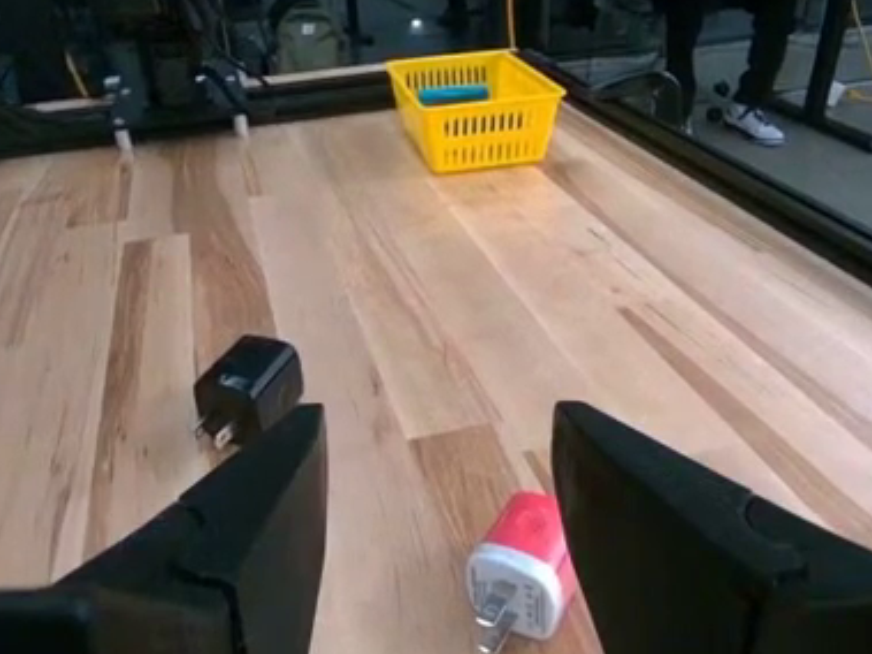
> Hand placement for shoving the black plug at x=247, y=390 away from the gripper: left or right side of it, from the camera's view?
Right
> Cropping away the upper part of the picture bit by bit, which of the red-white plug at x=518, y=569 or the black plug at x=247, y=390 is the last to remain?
The red-white plug
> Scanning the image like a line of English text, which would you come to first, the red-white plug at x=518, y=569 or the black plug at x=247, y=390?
The black plug
